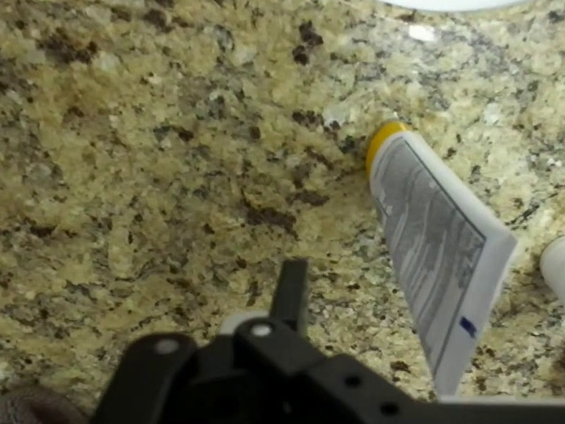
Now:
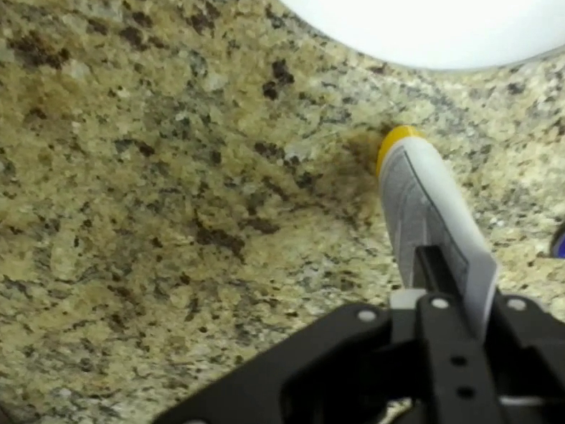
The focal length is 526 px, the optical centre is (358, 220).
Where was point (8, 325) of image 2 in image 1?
[77, 330]
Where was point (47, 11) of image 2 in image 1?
[70, 5]
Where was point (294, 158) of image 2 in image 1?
[334, 123]
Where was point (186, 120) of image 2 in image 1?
[220, 98]
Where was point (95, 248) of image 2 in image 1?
[149, 242]
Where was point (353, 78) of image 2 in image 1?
[383, 30]
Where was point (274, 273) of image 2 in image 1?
[329, 246]
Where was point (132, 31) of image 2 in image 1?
[155, 14]
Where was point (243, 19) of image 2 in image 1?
out of view
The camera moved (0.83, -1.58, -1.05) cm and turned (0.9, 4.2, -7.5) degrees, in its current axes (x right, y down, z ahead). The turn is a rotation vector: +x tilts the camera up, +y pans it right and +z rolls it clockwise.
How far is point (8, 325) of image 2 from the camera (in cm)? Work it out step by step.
Same point in image 1: (77, 330)
Lens distortion: small
Corrected for the turn = (77, 330) rotated by (-0.9, -4.2, 7.5) degrees = (11, 302)
Parallax in y = 302 - 325 = -23 px
Pixels from centre = 302 - 220 = 82 px
Depth = (focal length * move down - pixels from centre * move ahead) / parallax = (526 * (-1.58) - 82 * (-1.05)) / (-23) = (-831.08 - (-86.1)) / (-23) = -744.98 / (-23) = 32.4 cm
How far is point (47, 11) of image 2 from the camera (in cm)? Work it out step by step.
Same point in image 1: (70, 5)
Lens distortion: small
Corrected for the turn = (70, 5) rotated by (-0.9, -4.2, 7.5) degrees = (52, -34)
Parallax in y = -34 - 11 = -45 px
Pixels from centre = -34 - 220 = -254 px
Depth = (focal length * move down - pixels from centre * move ahead) / parallax = (526 * (-1.58) - (-254) * (-1.05)) / (-45) = (-831.08 - 266.7) / (-45) = -1097.78 / (-45) = 24.4 cm
